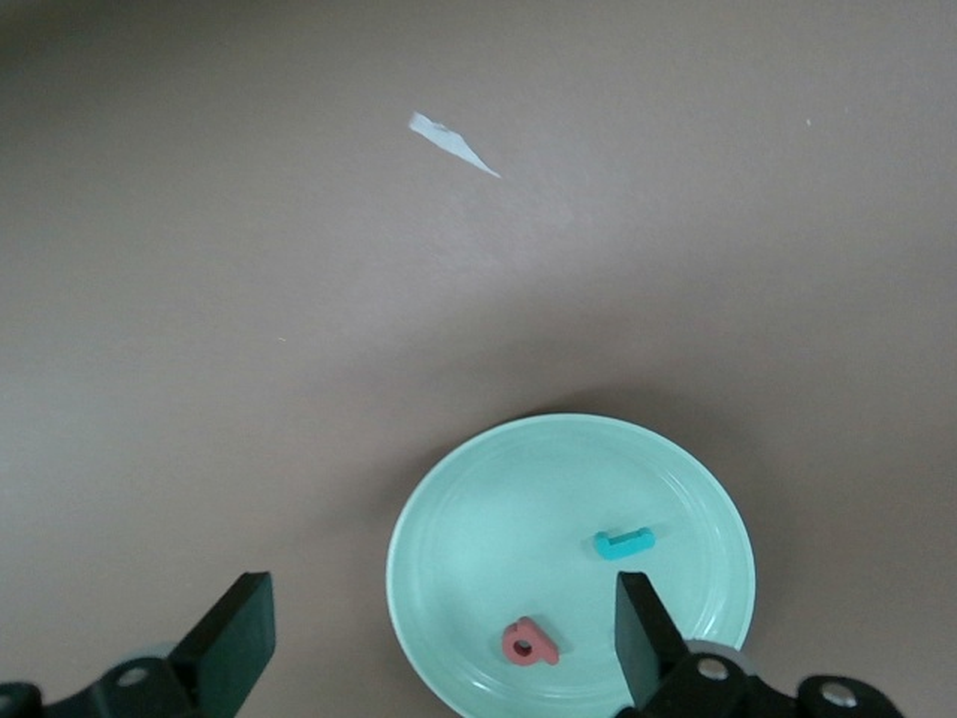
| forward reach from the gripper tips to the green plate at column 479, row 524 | 163 millimetres |
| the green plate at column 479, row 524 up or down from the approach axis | down |
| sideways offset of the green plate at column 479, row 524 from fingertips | right 8 millimetres |
